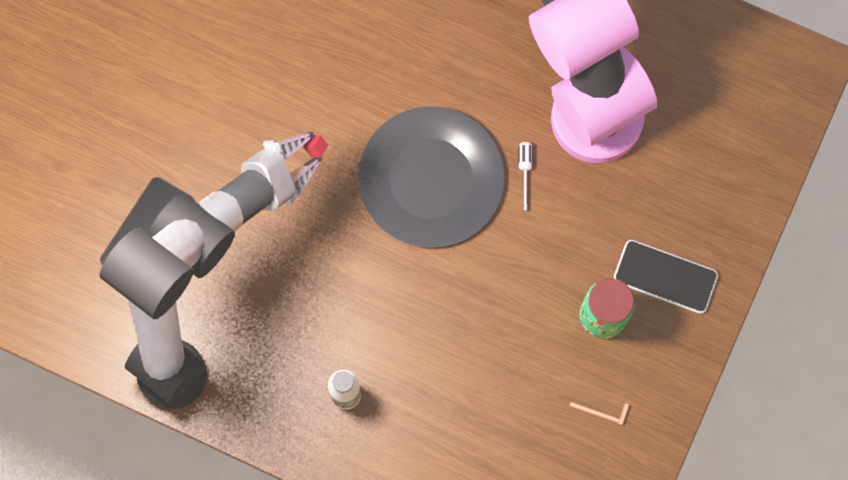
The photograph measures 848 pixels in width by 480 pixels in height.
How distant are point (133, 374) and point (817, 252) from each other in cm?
159.7

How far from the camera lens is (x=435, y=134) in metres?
2.818

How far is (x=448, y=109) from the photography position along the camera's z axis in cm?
281.7

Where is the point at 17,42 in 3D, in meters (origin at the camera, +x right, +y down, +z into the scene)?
(-0.634, -0.308, 2.854)

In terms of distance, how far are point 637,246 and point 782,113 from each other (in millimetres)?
315

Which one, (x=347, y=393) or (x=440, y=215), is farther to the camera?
(x=440, y=215)

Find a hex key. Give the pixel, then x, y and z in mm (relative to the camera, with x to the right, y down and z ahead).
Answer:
(601,414), at (264, 259, 2720)

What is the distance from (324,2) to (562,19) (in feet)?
1.553

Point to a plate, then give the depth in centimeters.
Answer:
(431, 177), 280.5 centimeters

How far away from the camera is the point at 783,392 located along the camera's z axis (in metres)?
3.601

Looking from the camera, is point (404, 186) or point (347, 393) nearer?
point (347, 393)

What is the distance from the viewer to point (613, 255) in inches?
109.56

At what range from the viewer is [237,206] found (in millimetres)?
2416

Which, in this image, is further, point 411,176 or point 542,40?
point 411,176

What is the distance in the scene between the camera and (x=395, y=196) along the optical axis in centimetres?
279.7

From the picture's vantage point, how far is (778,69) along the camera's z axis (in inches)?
112.27

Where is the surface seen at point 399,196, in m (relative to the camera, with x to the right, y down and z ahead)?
(-0.037, -0.067, 2.797)

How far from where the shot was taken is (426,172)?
2.806 m

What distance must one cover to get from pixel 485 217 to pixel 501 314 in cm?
15.0
